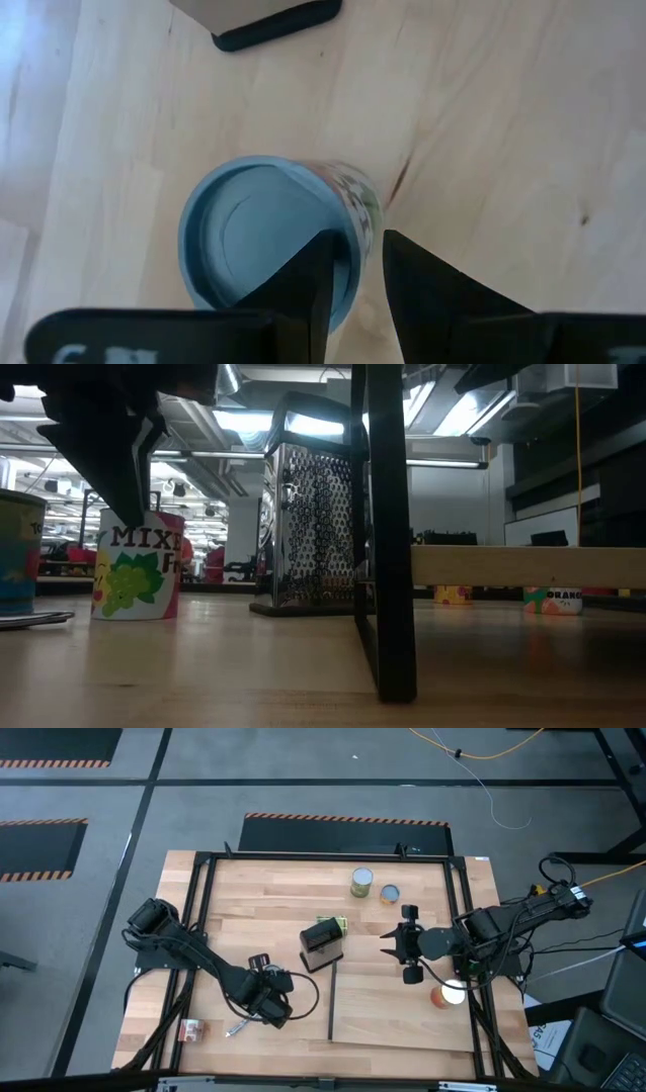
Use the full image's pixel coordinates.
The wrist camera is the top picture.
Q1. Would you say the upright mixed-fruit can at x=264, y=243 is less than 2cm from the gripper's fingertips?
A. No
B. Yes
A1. A

